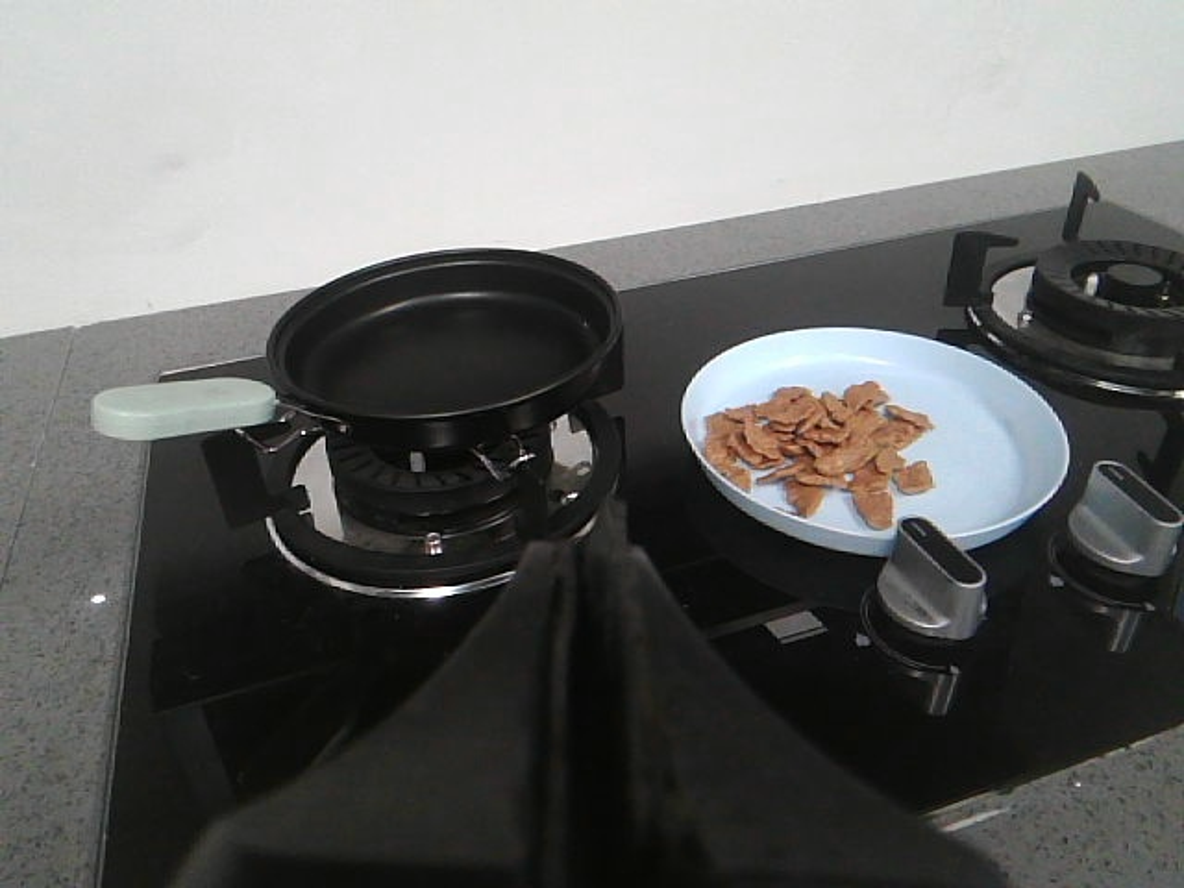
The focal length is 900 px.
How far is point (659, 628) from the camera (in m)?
0.093
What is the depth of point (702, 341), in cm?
58.2
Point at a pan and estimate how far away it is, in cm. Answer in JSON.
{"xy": [448, 341], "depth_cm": 46.8}
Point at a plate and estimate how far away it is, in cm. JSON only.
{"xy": [999, 437], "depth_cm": 46.6}
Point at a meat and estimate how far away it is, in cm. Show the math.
Position in the image: (818, 444)
Edge pixels: (703, 455), (903, 455)
Apparent size = 903 - 703 = 200 px
Real size ≈ 9.9 cm
Depth = focal length × real size / apparent size = 900 × 9.9 / 200 = 44.5 cm
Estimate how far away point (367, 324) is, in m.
0.472
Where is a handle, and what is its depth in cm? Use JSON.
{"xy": [182, 407], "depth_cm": 32.9}
